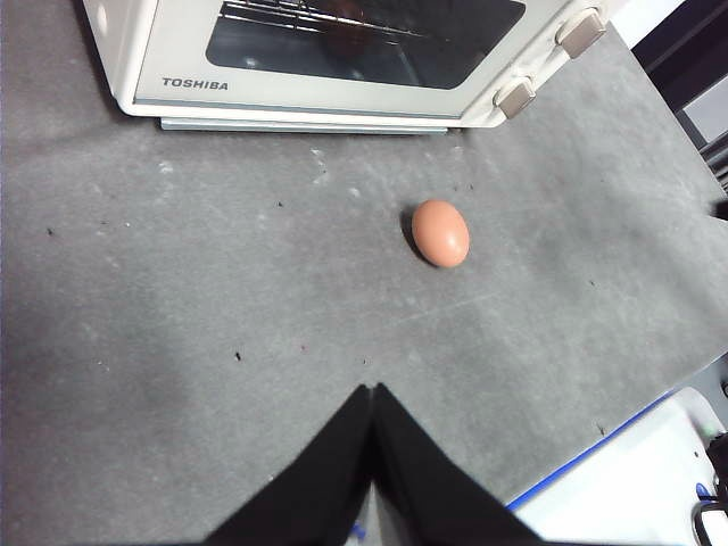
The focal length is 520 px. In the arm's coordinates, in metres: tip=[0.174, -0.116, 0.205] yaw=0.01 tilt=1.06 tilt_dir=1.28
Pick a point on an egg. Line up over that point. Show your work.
Egg: at (440, 233)
Spot straight below the gripper: (198, 531)
Offset right in the picture ~ 0.143 m
Offset up in the picture ~ 0.222 m
Picture right, in the arm's axes = (cos(yaw), sin(yaw)) = (cos(0.01), sin(0.01)) = (1.000, 0.010)
Picture up, in the arm's axes = (-sin(yaw), cos(yaw)) = (-0.010, 1.000)
Move = offset right * picture right + offset up * picture up = 0.143 * (1.000, 0.010) + 0.222 * (-0.010, 1.000) = (0.141, 0.223) m
Goal = tip + move = (0.174, -0.116) + (0.141, 0.223) = (0.315, 0.107) m
Length of the move = sqrt(0.141**2 + 0.223**2) = 0.264 m
Lined up before the move (within 0.02 m)? 0.264 >= 0.02, so no
